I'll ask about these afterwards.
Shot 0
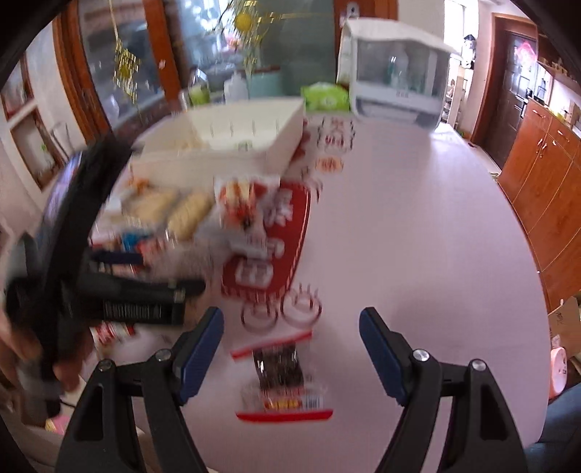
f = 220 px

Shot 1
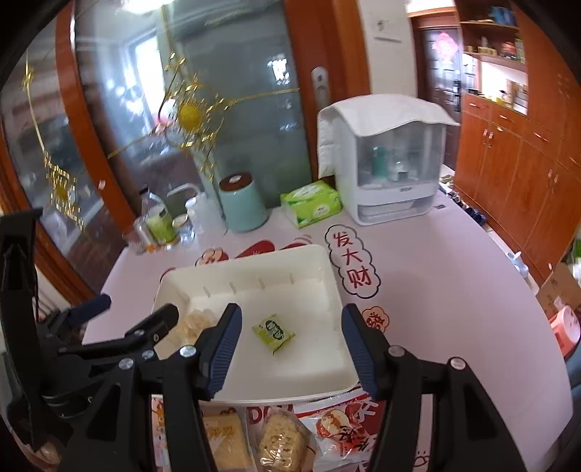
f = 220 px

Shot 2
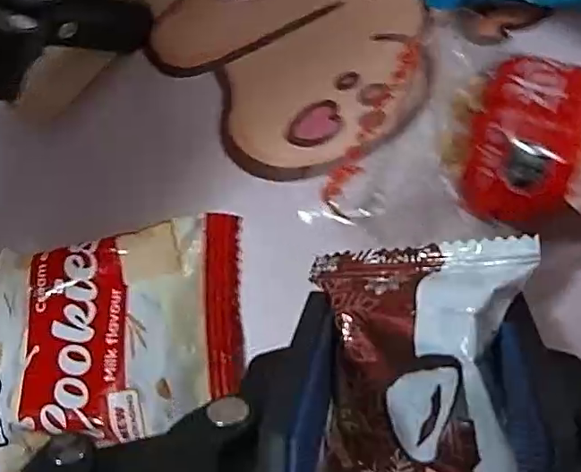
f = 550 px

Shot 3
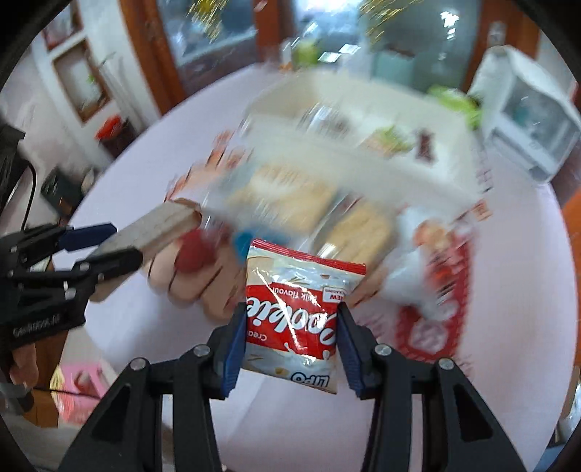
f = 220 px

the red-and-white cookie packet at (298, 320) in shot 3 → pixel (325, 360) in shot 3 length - 2.5 centimeters
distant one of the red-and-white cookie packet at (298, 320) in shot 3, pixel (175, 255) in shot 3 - Pixel (175, 255) in shot 3
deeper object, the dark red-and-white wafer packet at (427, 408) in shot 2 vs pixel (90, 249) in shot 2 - Pixel (90, 249) in shot 2
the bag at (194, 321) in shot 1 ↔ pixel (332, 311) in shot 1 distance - 25.1 centimeters
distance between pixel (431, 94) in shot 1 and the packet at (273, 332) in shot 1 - 334.9 centimeters
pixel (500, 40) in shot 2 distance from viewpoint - 14.7 centimeters
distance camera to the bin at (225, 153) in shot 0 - 26.2 centimeters
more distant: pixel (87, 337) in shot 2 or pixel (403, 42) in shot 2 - Pixel (403, 42) in shot 2
